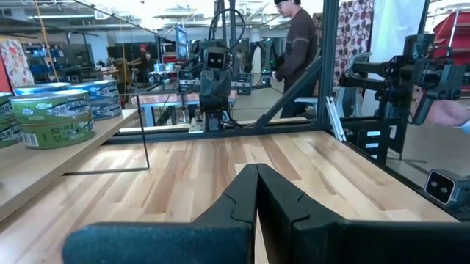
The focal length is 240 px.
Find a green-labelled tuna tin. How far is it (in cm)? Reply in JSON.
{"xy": [54, 135], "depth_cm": 29.8}
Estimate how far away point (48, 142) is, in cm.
29.7
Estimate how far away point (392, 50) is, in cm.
229.8
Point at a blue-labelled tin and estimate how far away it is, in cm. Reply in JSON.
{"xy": [101, 89], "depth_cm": 43.1}
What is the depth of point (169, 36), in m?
3.958
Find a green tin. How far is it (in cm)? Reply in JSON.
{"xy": [12, 136], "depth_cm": 32.2}
